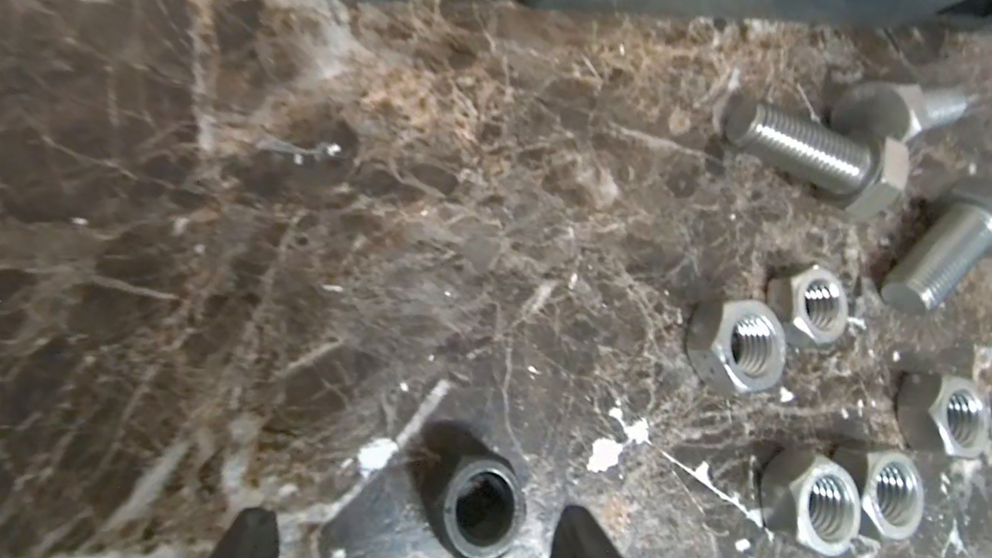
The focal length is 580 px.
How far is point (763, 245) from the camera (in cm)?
18.6
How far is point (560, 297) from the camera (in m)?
0.16
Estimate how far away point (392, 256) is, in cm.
14.7
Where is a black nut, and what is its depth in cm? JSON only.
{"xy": [473, 492], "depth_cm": 14.1}
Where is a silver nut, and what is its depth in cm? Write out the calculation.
Pixel: (722, 327)
Edges: (685, 347), (785, 347)
Apparent span = 785 − 685 = 100 px
Physical span ≈ 2.8 cm
Distance from the camera = focal length × physical span ÷ apparent span = 580 × 2.8 ÷ 100 = 16.2 cm
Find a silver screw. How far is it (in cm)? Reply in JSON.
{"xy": [987, 218], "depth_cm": 19.3}
